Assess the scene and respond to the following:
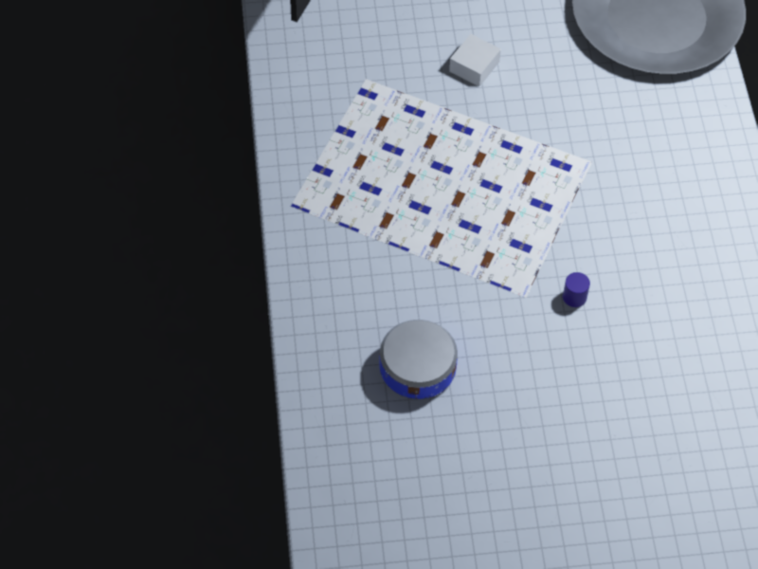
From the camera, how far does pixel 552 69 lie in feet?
7.019

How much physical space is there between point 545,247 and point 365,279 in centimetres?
21.2

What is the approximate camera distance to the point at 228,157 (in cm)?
310.1

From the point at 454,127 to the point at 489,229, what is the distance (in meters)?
0.152

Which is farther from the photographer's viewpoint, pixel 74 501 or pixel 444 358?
pixel 74 501

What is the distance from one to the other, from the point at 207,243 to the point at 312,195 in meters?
0.995

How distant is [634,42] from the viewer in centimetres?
215.9

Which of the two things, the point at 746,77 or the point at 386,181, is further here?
the point at 746,77

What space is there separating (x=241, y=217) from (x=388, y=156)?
3.282ft

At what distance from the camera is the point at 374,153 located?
6.782 feet

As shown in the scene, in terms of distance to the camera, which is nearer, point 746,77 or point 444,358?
point 444,358

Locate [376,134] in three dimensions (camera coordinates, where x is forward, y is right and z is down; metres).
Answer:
(2.082, -0.003, -0.181)

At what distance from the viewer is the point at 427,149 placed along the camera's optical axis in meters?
2.071

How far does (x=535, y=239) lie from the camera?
2.004 meters

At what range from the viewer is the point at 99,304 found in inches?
115.48

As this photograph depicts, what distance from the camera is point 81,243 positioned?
300.0 centimetres

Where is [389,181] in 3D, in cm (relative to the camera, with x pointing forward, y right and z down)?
(204.5, 1.3, -12.1)
